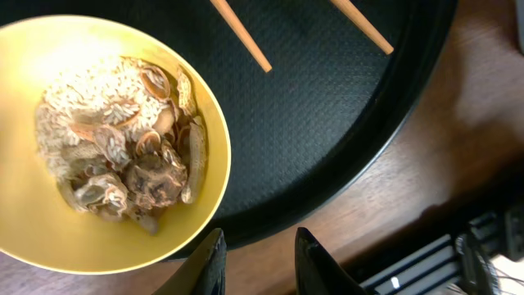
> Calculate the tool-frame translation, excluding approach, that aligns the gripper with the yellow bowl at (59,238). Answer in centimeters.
To center the yellow bowl at (59,238) on the tool axis, the gripper moves 10.8 cm left and 3.4 cm down.
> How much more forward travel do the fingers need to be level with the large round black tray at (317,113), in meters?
Moving straight along its axis, the tool tip reaches the level of the large round black tray at (317,113) after 0.113 m.
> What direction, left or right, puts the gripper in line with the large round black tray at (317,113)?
Aligning the TCP with the large round black tray at (317,113) requires a shift to the right.
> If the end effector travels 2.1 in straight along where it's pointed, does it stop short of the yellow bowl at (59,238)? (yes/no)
no
